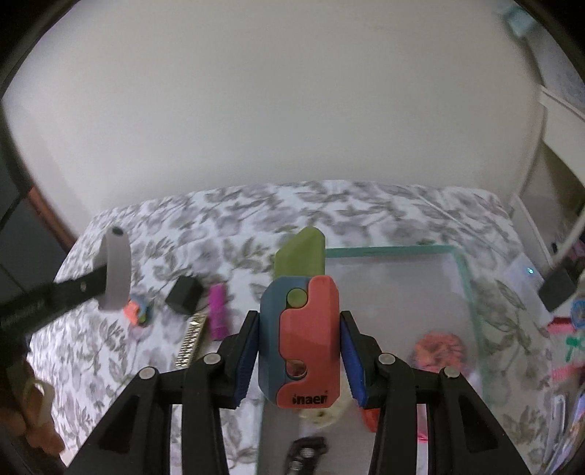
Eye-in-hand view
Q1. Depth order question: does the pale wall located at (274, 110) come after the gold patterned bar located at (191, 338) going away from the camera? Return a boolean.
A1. true

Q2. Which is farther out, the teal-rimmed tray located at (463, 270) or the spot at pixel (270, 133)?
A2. I think the spot at pixel (270, 133).

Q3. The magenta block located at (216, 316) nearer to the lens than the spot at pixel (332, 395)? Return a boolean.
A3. false

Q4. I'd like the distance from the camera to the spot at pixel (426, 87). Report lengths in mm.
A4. Roughly 241 millimeters.

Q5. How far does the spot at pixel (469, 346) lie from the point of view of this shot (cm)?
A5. Depth: 18.4 centimeters.

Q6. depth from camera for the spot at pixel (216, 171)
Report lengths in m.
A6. I'd estimate 0.445 meters.

